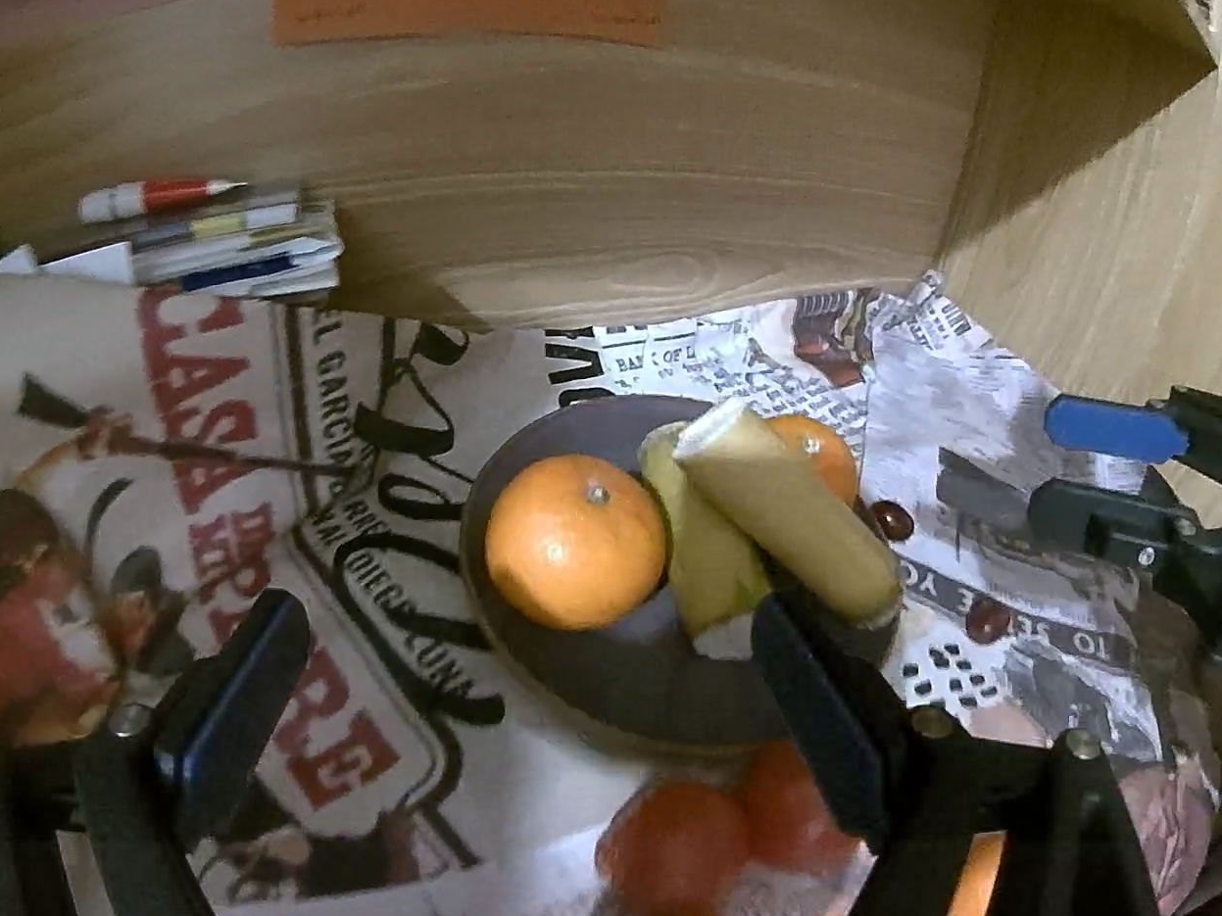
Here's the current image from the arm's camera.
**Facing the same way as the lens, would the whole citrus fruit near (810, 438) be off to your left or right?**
right

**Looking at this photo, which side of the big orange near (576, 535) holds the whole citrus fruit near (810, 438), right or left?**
right

